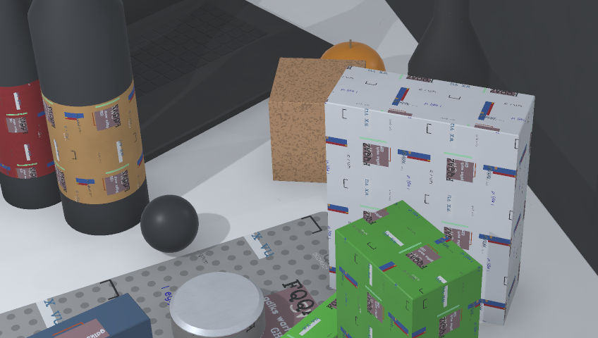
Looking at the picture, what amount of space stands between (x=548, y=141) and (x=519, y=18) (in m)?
0.15

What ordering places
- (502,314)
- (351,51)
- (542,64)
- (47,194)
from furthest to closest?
(542,64) → (351,51) → (47,194) → (502,314)

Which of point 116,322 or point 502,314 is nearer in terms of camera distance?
point 116,322

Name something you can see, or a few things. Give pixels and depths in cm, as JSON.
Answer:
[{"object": "ball", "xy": [169, 223], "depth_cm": 121.2}, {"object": "can", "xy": [218, 308], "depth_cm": 113.0}]

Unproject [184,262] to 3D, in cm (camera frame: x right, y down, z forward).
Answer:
(-11.1, 9.1, 123.6)

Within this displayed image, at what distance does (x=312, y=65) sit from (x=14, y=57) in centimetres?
30.9

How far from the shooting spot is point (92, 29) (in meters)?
1.14

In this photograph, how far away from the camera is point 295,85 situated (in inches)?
51.23

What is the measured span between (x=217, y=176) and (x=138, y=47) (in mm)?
274

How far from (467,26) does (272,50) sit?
44.8 cm

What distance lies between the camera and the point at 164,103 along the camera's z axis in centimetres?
144.3

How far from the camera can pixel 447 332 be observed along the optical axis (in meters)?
0.99

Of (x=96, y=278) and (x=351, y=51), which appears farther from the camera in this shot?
(x=351, y=51)

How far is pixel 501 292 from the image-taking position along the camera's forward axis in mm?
1125

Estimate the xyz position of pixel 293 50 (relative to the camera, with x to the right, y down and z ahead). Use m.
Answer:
(-0.007, -0.143, 1.528)

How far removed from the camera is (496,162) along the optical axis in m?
1.05

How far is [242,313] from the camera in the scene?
1123 millimetres

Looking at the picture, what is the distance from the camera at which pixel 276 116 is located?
1288 millimetres
